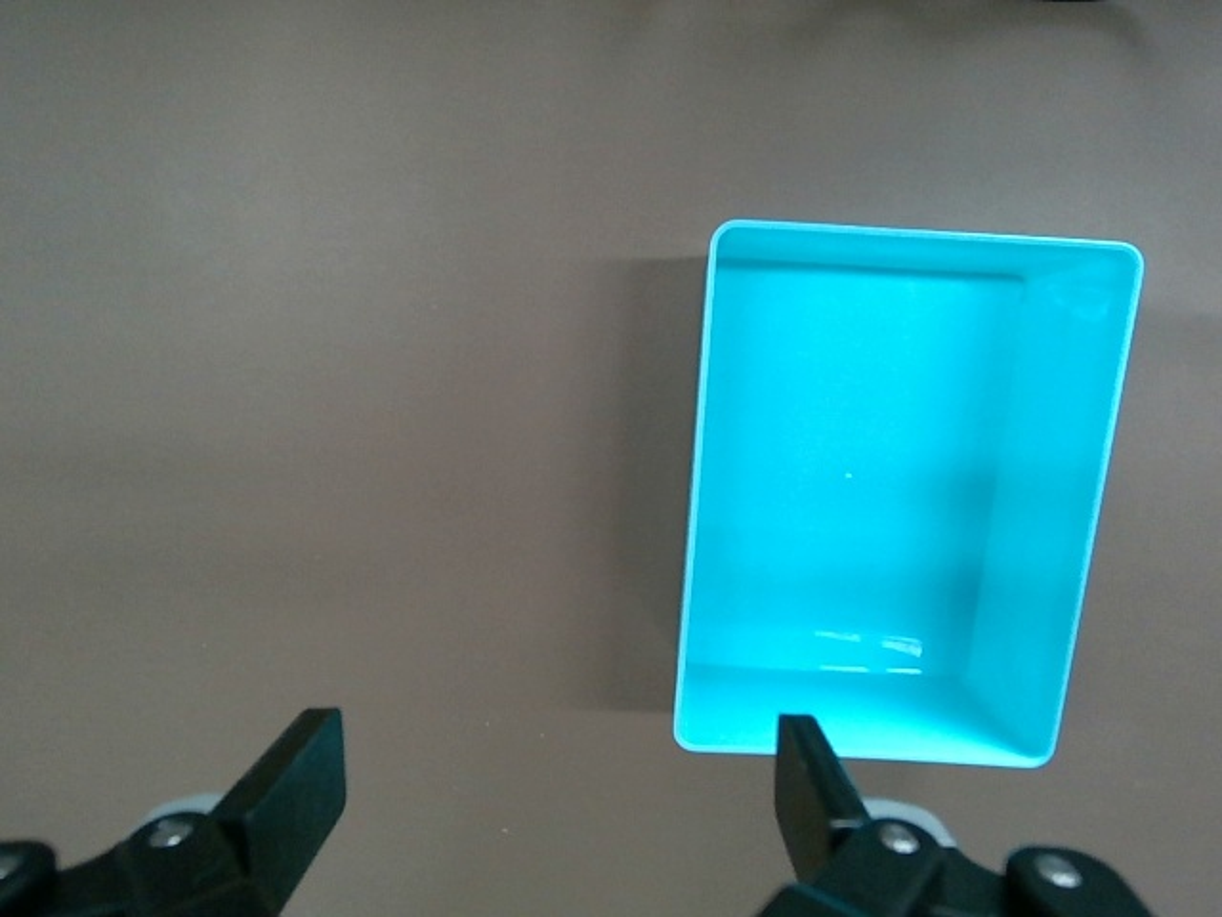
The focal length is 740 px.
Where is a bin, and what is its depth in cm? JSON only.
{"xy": [1070, 478], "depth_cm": 44.8}
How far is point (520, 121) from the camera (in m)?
0.487
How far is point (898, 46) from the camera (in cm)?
47.6
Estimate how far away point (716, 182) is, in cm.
49.3
